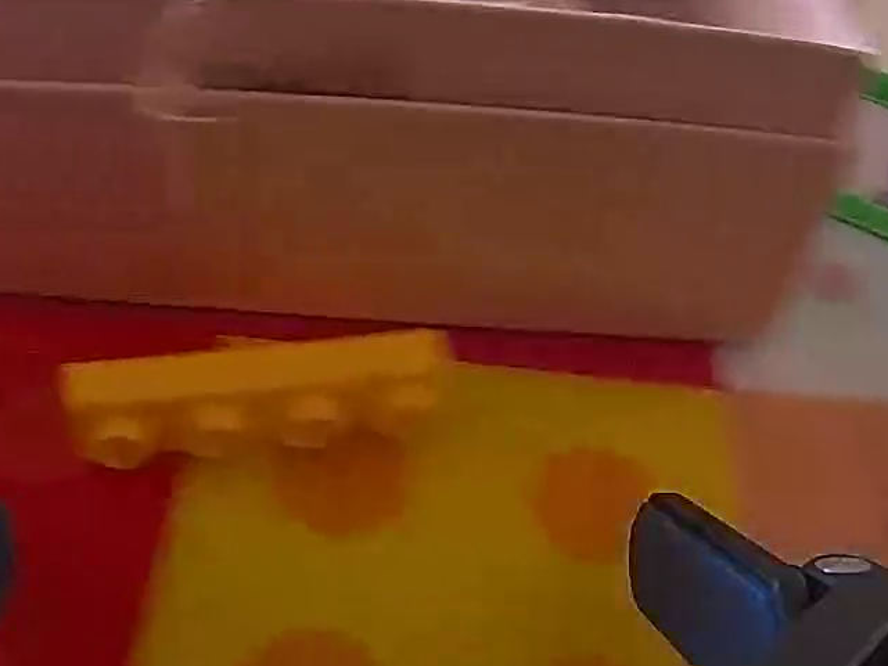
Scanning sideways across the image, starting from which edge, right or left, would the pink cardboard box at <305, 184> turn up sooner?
Left.
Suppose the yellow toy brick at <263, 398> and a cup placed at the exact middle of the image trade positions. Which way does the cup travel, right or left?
Left.
